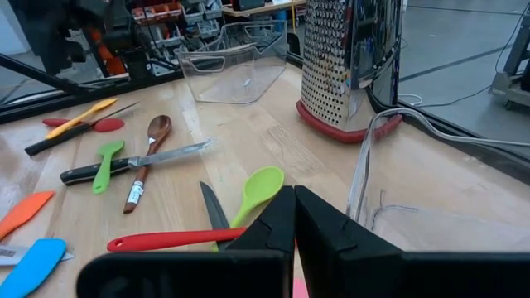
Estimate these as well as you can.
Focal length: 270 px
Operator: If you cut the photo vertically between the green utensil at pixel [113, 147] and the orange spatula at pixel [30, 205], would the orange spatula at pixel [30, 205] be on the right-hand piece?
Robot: no
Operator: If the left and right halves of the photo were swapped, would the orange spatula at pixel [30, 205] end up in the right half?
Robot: yes
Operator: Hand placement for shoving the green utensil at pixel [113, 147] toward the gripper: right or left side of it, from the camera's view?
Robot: left
